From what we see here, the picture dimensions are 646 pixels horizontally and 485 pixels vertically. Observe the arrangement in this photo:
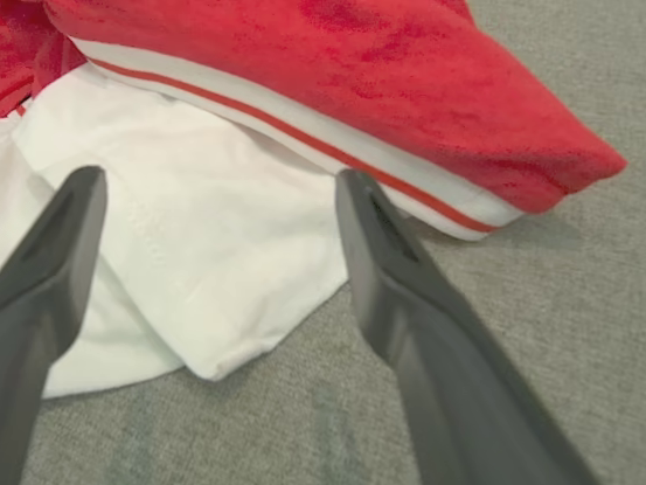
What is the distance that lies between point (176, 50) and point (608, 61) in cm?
18.0

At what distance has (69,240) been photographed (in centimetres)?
8.2

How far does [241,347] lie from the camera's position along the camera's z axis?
0.510ft

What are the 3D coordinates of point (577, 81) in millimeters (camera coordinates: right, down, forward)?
(100, -65, 241)

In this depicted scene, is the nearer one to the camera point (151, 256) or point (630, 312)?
point (151, 256)

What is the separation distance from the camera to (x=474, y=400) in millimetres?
72

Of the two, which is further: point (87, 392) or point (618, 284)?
point (618, 284)

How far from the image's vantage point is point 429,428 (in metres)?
0.08

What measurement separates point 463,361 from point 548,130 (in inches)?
4.28

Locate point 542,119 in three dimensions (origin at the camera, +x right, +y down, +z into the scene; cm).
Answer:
(5.8, -3.4, 16.5)

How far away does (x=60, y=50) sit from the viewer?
0.19 meters

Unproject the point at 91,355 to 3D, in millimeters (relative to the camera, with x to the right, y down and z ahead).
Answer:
(-64, 32, 155)

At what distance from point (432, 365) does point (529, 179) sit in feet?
0.35

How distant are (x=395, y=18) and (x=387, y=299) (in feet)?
0.34

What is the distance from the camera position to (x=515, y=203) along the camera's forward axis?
0.18 m

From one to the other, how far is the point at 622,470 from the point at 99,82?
0.18m

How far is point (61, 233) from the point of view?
0.271 feet

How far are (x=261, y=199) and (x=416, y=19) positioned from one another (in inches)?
2.69

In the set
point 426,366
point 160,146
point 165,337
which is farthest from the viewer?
point 160,146

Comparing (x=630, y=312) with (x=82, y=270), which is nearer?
(x=82, y=270)

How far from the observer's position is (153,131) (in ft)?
0.58

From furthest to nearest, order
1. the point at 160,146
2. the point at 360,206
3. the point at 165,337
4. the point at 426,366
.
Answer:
the point at 160,146
the point at 165,337
the point at 360,206
the point at 426,366

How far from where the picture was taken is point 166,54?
0.567ft
